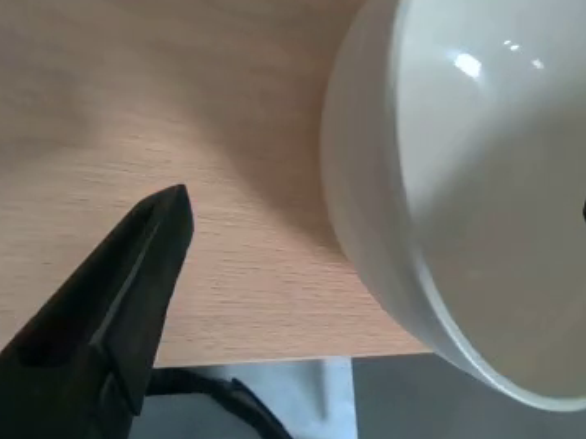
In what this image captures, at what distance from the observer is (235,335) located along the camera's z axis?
0.546ft

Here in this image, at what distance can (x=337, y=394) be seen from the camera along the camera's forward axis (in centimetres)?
107.2

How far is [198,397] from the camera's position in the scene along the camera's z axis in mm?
713

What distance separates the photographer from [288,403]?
1019mm

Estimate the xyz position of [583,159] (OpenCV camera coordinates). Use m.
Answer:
(0.106, -0.022, 0.183)

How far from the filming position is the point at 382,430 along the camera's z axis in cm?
93.7

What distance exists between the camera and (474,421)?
710 millimetres

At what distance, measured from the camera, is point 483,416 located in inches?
27.15

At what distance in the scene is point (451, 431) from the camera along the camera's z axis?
760 millimetres

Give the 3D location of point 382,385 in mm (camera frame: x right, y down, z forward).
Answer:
(158, 293, 922)

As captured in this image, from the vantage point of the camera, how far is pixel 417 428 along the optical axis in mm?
840
